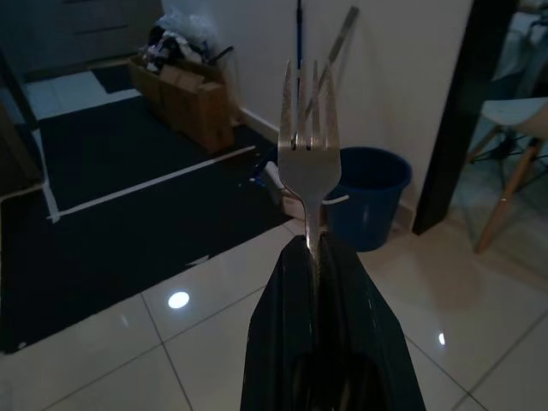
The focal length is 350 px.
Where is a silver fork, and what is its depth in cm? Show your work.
Position in the image: (309, 164)
Edge pixels: (279, 175), (340, 175)
Span in pixels = 340 - 279 = 61 px
Physical span ≈ 2.2 cm
Distance = focal length * physical span / span in pixels = 350 * 2.2 / 61 = 12.6 cm
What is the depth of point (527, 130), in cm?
92.9
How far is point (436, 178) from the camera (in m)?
1.09
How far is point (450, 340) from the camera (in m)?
0.90
